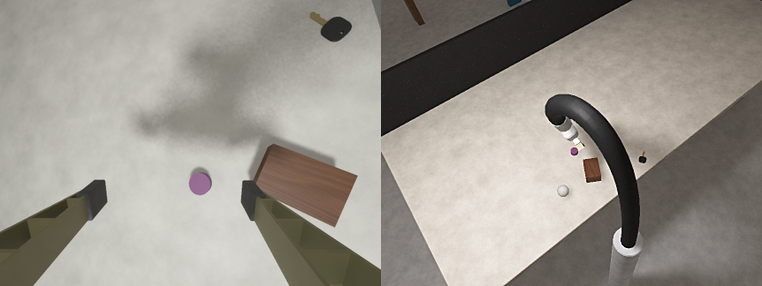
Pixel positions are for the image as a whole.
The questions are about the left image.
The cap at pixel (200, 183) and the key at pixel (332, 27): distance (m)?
Estimated: 0.245 m.

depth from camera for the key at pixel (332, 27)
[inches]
Roughly 7.9 in from the viewpoint.

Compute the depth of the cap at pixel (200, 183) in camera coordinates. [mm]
Approximately 210 mm.

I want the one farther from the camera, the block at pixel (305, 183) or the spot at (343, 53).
The spot at (343, 53) lies farther out.

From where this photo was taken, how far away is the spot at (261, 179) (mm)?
The camera is 174 mm from the spot at (261, 179).

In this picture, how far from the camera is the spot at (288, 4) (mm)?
The depth is 222 mm.

